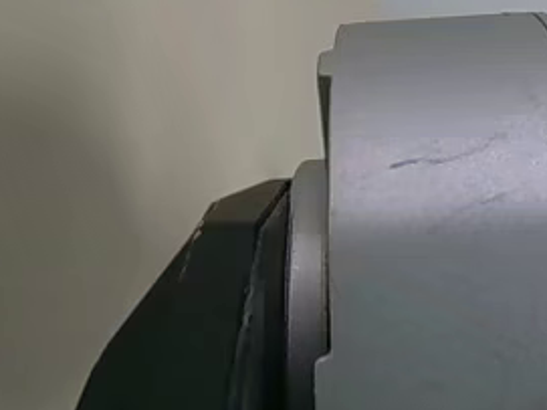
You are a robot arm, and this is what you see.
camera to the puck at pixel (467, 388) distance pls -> 2.7 inches.
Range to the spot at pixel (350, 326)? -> 2.8 inches.
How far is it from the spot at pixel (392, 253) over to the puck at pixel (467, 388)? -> 0.5 inches.
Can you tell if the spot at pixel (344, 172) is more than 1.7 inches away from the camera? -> Yes.
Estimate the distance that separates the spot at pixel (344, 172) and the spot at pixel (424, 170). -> 0.3 inches.
